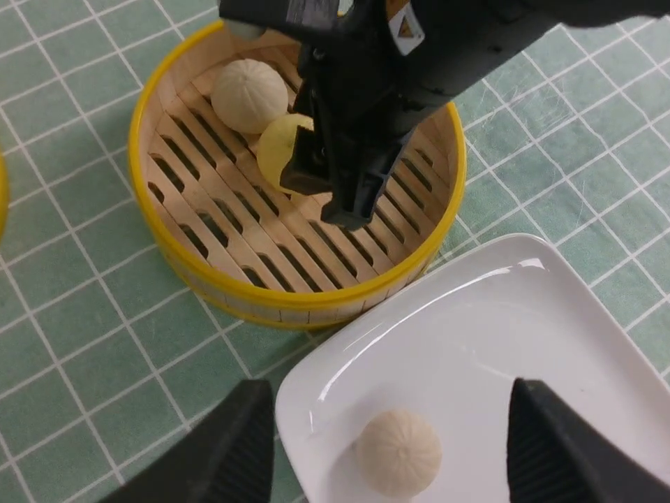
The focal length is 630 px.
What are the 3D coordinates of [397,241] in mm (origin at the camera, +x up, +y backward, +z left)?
(7, -442, -44)

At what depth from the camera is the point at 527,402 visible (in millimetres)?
103

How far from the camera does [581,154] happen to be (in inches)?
19.91

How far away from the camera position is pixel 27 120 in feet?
1.604

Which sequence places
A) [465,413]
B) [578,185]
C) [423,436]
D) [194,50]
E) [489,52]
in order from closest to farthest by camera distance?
[489,52], [423,436], [465,413], [194,50], [578,185]

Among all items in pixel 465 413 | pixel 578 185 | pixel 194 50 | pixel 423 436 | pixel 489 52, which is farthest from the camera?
pixel 578 185

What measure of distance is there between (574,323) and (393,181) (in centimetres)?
16.7

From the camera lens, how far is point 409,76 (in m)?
0.274

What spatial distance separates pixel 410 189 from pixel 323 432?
0.598 feet

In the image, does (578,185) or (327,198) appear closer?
(327,198)

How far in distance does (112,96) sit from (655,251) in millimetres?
437

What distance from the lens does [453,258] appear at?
0.466m

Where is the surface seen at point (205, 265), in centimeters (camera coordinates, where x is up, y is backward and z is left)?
(-0.9, -38.7, 7.8)

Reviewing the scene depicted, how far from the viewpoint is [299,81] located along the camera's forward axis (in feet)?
1.593

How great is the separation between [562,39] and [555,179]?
0.458ft

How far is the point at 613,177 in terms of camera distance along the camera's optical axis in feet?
1.639

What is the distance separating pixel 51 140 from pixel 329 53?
28.7 cm

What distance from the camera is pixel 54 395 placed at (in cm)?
41.8

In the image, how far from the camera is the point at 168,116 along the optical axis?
466 millimetres

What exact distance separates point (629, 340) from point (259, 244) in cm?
27.3

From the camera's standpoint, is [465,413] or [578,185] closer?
[465,413]

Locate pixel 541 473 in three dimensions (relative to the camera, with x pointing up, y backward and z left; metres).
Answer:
(-0.034, -0.096, -0.032)

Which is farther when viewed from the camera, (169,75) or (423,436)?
(169,75)
